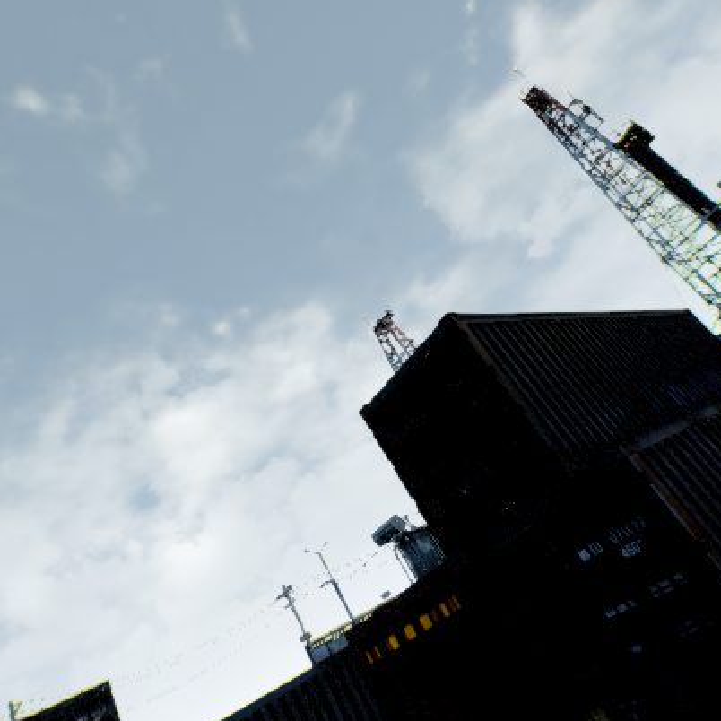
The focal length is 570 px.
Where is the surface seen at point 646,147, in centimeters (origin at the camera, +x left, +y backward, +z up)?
(-2397, -4863, 1779)

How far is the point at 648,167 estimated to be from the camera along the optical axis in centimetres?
4675

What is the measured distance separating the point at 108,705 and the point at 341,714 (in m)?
9.67

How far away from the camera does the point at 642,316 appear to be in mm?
14609

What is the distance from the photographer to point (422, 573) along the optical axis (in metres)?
28.0

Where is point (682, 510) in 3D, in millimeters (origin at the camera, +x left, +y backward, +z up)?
(-3012, -5470, -1404)

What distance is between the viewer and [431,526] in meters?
9.33

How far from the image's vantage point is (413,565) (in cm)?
2836

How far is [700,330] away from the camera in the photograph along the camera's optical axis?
55.1 ft

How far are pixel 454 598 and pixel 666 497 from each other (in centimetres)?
295

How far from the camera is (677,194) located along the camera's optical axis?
45.4 meters

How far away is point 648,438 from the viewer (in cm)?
624

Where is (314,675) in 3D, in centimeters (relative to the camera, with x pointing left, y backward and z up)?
(97, -1220, -668)

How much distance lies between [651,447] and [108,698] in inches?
723

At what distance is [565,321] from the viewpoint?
11.5 m
